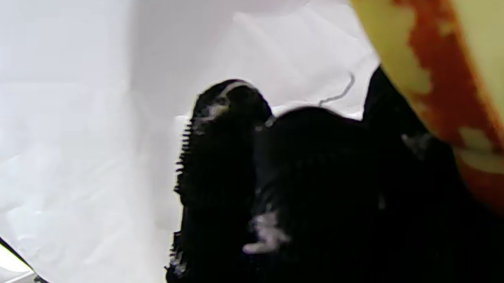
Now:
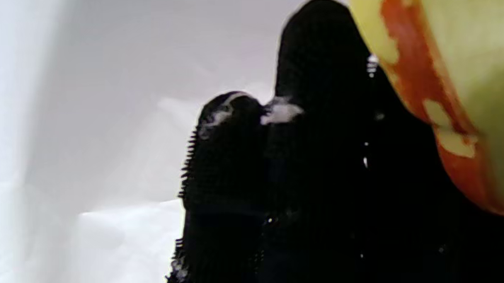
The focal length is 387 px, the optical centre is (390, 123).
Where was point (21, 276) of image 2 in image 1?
[136, 166]
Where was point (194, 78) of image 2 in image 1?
out of view
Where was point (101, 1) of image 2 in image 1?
out of view
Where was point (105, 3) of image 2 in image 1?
out of view
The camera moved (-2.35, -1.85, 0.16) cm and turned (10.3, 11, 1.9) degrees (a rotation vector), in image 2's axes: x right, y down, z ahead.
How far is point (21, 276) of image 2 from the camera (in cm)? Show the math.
Match in image 1: (136, 166)
Lens distortion: too large to triangulate
Estimated depth ≈ 53.7 cm
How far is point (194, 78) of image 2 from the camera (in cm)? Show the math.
Match in image 1: out of view, so can't triangulate
Estimated depth ≈ 53.7 cm
